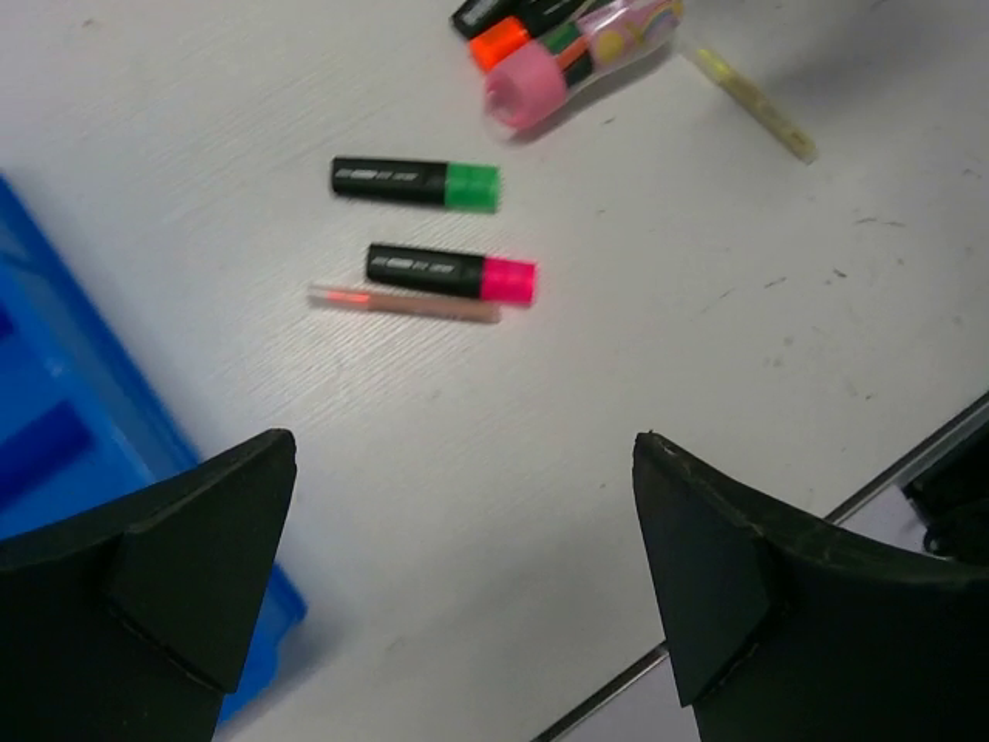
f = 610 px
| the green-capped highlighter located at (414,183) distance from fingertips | 10.4 in |
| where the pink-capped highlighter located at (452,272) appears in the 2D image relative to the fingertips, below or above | Above |
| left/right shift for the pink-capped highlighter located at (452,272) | Left by 0.6 in |
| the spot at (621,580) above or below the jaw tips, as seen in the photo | Below |
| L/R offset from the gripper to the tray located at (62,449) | Left by 9.4 in |
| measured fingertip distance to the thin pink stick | 9.4 in |
